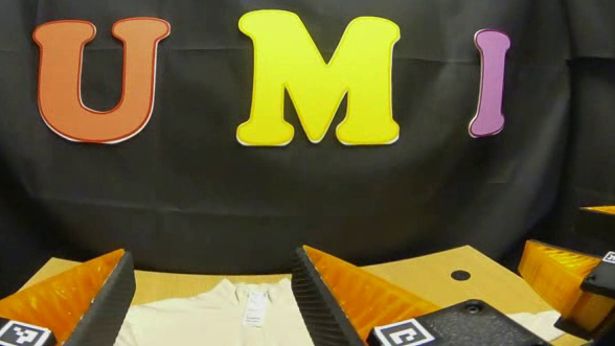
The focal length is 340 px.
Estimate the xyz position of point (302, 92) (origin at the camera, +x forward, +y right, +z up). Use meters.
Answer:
(0.624, -0.006, 0.173)

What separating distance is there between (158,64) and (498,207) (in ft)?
3.084

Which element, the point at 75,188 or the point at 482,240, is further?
the point at 482,240

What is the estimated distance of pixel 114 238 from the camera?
62.3 centimetres

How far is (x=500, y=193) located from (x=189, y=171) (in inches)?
31.26

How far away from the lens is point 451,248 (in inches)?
33.40

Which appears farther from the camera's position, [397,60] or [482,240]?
[482,240]

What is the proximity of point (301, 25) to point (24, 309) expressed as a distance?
651 millimetres

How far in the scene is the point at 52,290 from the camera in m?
0.086

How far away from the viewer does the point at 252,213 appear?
26.76 inches

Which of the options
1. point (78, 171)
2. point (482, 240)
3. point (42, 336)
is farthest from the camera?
point (482, 240)

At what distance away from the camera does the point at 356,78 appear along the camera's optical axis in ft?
2.104

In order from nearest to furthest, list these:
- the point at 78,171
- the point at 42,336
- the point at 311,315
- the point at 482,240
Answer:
the point at 42,336 < the point at 311,315 < the point at 78,171 < the point at 482,240

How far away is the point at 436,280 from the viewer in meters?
0.706

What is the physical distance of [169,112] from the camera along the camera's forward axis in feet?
1.920

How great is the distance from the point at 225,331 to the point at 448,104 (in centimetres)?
69.0

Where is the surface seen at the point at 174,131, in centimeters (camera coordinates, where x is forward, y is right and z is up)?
(59.6, -25.3, 8.8)

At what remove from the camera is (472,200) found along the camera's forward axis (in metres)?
0.811

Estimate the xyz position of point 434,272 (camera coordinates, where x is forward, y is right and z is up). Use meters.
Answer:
(0.745, 0.319, -0.279)

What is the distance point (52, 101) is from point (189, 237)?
435 mm

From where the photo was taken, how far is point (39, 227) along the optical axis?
585mm

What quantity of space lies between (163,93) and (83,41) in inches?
8.58

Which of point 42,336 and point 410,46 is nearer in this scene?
point 42,336
